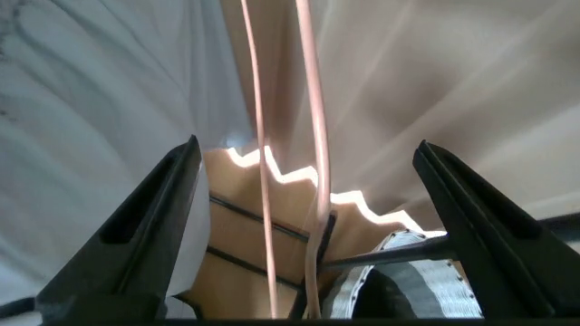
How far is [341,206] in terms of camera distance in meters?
1.057

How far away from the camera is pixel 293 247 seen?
1024mm

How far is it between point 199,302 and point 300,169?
1.749ft

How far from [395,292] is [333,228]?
0.314 metres

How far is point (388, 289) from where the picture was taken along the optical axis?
2.588 feet

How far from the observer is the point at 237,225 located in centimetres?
96.9

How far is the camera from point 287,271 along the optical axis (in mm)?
1002

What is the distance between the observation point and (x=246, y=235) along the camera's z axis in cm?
96.5

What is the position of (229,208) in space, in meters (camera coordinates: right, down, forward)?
(-0.199, 0.149, 0.982)

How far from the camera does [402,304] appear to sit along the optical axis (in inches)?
29.86

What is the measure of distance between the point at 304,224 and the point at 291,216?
55 mm

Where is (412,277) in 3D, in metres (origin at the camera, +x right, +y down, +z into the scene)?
(0.292, 0.270, 0.699)

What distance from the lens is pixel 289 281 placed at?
993 mm

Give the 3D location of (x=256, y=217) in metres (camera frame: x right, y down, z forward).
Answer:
(-0.110, 0.180, 0.990)

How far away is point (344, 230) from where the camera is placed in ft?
3.402
